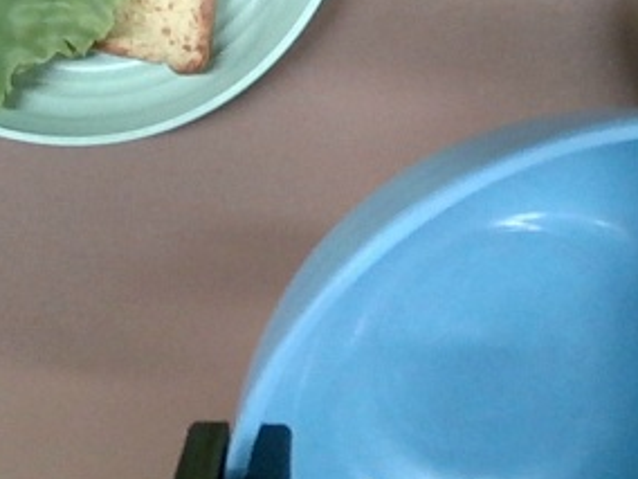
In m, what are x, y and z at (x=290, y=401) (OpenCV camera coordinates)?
(-0.006, 0.033, 0.183)

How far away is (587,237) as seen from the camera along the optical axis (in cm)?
18.5

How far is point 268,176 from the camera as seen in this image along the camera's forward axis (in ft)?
1.107

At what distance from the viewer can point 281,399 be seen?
0.180 m

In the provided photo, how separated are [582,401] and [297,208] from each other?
0.538 ft

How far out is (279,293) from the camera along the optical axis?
35.2 centimetres

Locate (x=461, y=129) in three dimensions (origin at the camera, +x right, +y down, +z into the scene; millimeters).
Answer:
(54, -43, 334)

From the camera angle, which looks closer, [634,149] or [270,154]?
[634,149]

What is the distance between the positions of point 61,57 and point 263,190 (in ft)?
0.298

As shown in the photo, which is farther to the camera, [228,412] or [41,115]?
[228,412]

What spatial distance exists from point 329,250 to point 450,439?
0.258ft

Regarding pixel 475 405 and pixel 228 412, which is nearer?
pixel 475 405

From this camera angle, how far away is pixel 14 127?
0.989ft

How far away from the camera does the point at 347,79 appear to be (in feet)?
1.072

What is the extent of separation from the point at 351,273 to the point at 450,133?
0.215m

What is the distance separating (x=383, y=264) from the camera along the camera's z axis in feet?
0.603

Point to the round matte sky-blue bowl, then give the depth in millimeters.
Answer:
(625, 403), 199 millimeters

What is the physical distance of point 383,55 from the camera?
0.324 m
